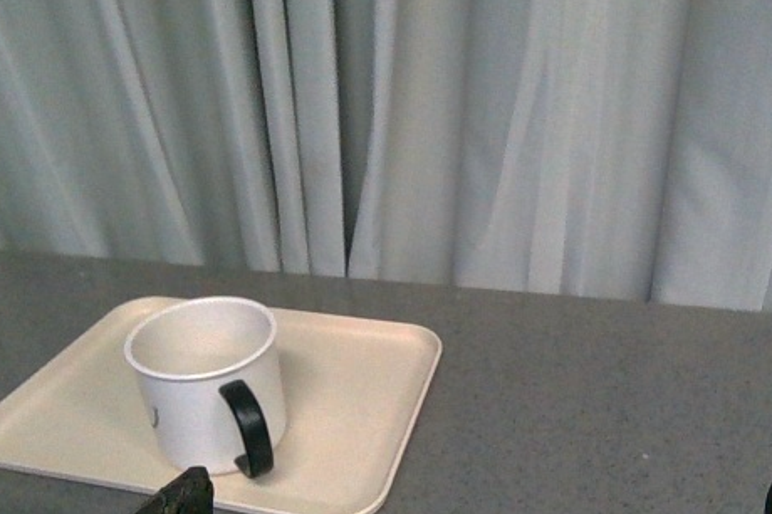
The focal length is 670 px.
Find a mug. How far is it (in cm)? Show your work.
Location: (202, 356)
Edge pixels: (195, 299), (215, 472)
Size in pixels = √((215 − 195)² + (472 − 299)²) = 174 px
Real size ≈ 11.8 cm
Distance = focal length × real size / size in pixels = 670 × 11.8 / 174 = 45.4 cm
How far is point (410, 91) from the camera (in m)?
0.571
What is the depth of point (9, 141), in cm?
68.1
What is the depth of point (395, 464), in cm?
44.1
